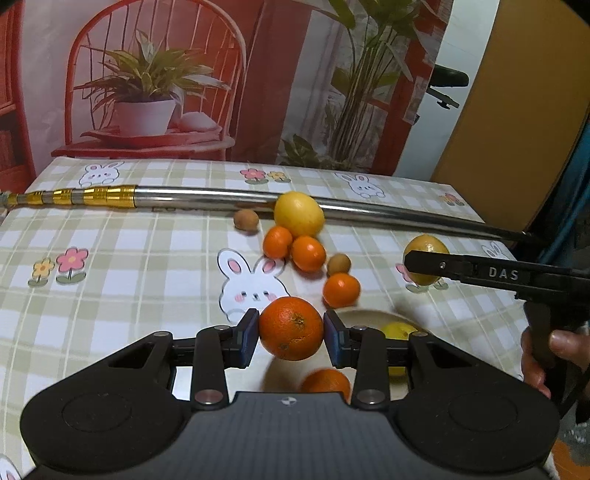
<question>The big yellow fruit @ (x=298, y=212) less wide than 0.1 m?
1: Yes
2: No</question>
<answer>1</answer>
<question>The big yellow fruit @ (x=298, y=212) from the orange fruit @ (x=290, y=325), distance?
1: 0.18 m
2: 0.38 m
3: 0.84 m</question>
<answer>1</answer>
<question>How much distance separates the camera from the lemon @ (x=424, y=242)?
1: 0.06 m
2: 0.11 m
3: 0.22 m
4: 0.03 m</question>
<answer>3</answer>
